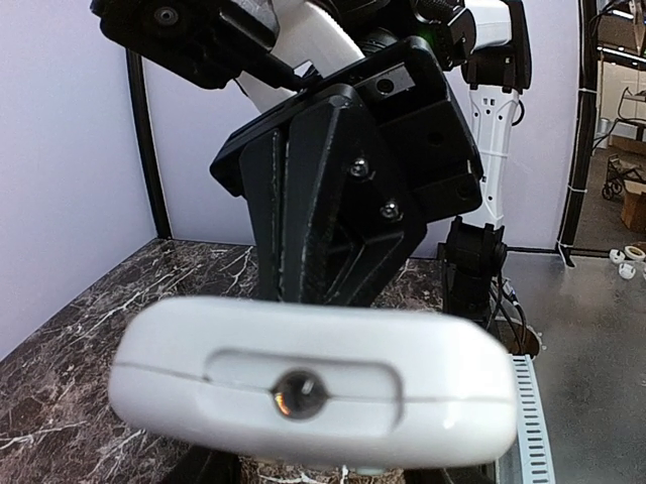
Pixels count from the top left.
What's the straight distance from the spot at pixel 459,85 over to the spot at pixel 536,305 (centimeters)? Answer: 41.2
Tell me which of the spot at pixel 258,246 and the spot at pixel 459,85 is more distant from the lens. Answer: spot at pixel 459,85
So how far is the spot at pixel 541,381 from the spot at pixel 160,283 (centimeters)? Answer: 67.9
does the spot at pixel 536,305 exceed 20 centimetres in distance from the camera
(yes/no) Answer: Yes
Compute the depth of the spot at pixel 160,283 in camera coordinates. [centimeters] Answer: 65.2
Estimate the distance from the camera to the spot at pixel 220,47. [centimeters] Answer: 8.9
